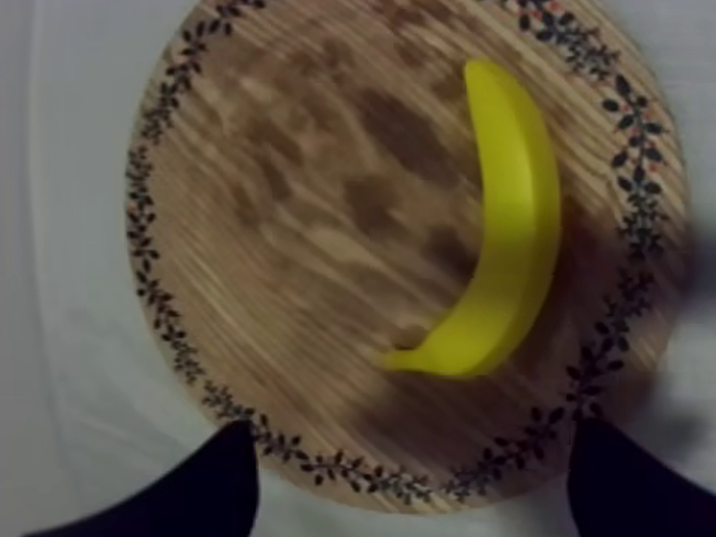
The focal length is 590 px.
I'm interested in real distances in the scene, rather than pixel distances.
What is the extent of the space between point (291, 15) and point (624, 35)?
168mm

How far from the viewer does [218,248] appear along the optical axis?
13.55 inches

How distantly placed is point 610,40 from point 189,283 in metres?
0.276

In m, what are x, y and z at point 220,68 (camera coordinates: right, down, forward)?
(-0.080, -0.114, 0.315)

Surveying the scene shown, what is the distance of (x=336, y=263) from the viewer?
12.32 inches

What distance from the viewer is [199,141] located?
332 mm

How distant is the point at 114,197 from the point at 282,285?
186 mm

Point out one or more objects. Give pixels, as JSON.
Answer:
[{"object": "banana", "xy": [504, 227]}]

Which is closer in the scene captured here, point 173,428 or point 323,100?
point 323,100

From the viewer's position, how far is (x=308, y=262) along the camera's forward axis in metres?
0.321

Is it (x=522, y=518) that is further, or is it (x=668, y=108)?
(x=522, y=518)

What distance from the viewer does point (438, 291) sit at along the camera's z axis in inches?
11.47

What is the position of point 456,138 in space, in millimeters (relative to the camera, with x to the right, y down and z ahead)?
(45, -61, 267)

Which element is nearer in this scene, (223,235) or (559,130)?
(559,130)

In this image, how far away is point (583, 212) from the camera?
9.79 inches

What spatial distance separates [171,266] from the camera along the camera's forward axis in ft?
1.187

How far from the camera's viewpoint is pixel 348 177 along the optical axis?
11.66 inches

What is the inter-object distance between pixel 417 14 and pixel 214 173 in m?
0.149
